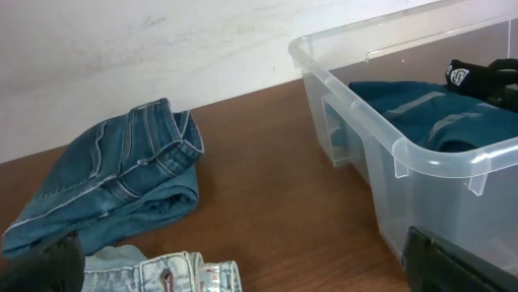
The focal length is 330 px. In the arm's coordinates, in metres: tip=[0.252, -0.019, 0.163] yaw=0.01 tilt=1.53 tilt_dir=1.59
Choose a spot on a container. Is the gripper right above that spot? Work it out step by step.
Container: at (482, 194)
Going straight down, the gripper lands: below the picture
Error right in the picture ≈ 0.120 m
Error up in the picture ≈ 0.075 m
Picture right, in the arm's axes = (cos(yaw), sin(yaw)) = (cos(0.01), sin(0.01)) = (1.000, 0.010)
Picture up, in the arm's axes = (-sin(yaw), cos(yaw)) = (-0.010, 1.000)
Move = error right · picture right + error up · picture up = 0.120 · (1.000, 0.010) + 0.075 · (-0.010, 1.000) = (0.119, 0.076) m
New position = tip + move = (0.252, -0.019) + (0.119, 0.076) = (0.371, 0.057) m
Length of the move = √(0.119² + 0.076²) = 0.141 m
Lined up (within 0.02 m)? 0.141 ≥ 0.02, so no
